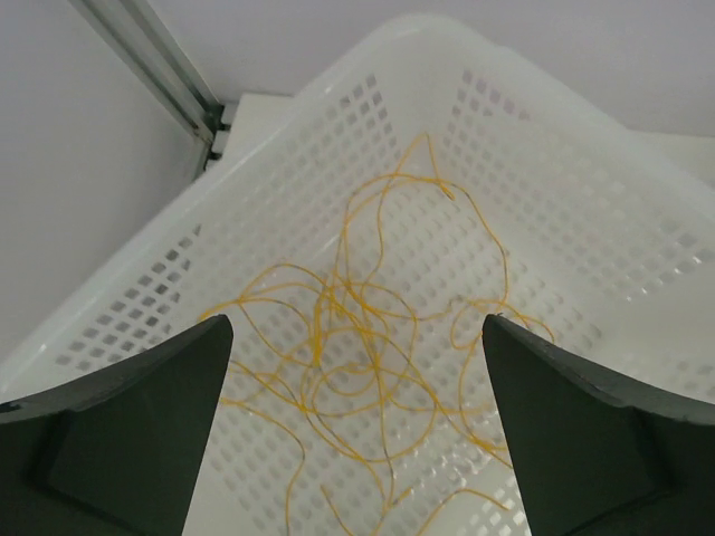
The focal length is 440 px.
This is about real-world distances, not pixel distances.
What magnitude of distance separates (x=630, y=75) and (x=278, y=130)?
0.22 metres

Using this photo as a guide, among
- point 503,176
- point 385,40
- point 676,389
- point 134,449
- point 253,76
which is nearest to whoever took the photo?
point 134,449

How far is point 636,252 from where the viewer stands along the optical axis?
241mm

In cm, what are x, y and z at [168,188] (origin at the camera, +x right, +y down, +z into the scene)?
(-17.6, -8.0, 40.0)

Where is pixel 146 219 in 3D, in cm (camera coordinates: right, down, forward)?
(-18.7, -4.9, 38.3)

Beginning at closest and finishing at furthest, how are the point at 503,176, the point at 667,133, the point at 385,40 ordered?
the point at 385,40 < the point at 503,176 < the point at 667,133

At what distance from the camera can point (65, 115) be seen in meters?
0.29

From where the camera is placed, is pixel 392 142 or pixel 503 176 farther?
pixel 392 142

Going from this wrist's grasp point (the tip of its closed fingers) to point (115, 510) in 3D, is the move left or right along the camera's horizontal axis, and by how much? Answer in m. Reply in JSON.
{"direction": "left", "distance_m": 0.043}

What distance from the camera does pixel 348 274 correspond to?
0.32 m

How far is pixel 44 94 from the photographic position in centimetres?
27.2

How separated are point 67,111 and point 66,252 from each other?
0.317 ft

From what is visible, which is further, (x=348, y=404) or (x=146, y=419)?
(x=348, y=404)

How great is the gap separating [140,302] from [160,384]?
182mm

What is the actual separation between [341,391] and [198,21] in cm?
27.7

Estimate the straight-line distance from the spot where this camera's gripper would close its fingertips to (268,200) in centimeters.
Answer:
15.1

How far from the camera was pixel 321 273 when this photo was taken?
0.32m

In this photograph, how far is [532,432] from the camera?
106 mm

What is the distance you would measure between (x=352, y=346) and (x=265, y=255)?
0.09 m

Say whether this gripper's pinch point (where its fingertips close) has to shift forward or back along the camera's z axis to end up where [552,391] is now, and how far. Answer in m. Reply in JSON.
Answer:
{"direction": "back", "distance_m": 0.055}

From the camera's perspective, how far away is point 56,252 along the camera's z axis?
0.30 meters

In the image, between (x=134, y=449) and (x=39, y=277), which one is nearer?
(x=134, y=449)

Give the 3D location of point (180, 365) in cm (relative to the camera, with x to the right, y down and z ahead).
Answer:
(-4.4, 2.2, 10.7)

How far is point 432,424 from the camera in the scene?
0.930 feet

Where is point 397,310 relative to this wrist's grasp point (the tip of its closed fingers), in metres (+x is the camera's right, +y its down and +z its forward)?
(0.028, 0.008, 0.158)

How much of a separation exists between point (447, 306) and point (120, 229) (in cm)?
26.7

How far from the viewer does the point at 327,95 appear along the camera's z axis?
0.25 meters
